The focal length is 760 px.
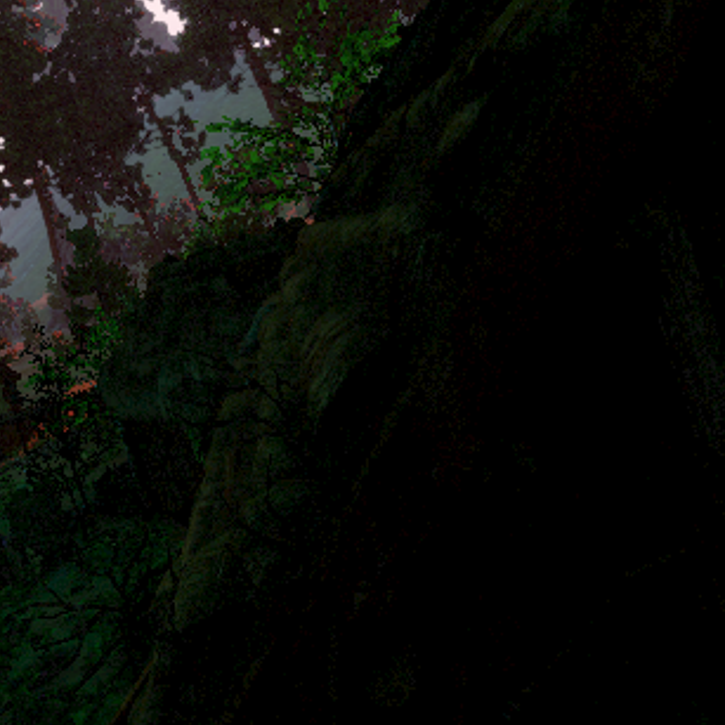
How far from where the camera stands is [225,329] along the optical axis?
1603 centimetres

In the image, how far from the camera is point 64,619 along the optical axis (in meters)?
15.9

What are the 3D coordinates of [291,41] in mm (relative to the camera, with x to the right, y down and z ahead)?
(-5537, -25281, 55755)

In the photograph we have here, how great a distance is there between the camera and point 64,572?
1835cm

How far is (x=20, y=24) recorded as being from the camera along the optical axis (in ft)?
183

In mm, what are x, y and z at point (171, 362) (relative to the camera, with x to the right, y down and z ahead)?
(-4069, -76, 15677)

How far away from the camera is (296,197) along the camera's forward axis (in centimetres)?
3059

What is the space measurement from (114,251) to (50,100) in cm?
2083

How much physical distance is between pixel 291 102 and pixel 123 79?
14.1 meters

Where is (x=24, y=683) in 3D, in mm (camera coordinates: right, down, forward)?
(-6004, 5524, 13646)

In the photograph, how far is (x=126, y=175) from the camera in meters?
57.0

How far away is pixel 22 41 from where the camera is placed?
174 feet

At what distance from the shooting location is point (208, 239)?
40.2m

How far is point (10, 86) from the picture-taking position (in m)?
53.9

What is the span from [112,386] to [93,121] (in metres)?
46.4

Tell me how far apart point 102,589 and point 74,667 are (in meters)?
3.07
